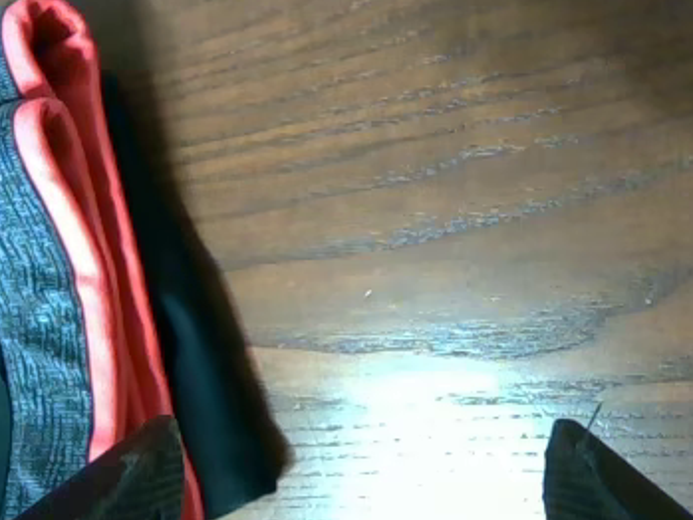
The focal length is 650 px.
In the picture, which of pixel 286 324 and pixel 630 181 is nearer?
pixel 630 181

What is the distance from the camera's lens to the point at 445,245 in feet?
0.598

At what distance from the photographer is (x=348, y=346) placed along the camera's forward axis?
19.9 centimetres

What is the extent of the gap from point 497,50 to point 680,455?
0.117 meters

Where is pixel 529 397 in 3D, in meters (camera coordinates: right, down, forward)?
(0.051, 0.039, 0.180)

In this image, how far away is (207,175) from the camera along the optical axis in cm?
20.8

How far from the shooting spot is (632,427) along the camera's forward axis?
0.562 ft

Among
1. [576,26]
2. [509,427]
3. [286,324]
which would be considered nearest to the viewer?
[576,26]

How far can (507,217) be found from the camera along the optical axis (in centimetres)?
17.4

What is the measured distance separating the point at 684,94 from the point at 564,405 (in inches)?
3.43

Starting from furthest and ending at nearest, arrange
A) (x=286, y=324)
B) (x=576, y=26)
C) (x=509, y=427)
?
(x=286, y=324), (x=509, y=427), (x=576, y=26)

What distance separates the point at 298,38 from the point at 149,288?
0.088 metres

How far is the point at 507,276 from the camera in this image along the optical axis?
0.581 feet

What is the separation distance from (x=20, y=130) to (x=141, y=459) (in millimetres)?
119

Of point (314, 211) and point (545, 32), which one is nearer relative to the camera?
point (545, 32)

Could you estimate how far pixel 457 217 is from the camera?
18.0 centimetres

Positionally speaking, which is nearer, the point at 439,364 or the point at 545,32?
the point at 545,32

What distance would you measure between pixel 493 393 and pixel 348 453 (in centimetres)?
5.2

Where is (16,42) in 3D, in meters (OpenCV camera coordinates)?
(-0.088, -0.058, 0.172)

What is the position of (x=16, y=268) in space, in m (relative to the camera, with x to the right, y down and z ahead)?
(-0.094, 0.002, 0.186)

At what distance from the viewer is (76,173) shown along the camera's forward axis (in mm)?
180

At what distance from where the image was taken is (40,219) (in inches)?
7.01

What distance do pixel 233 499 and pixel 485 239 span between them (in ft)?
0.380
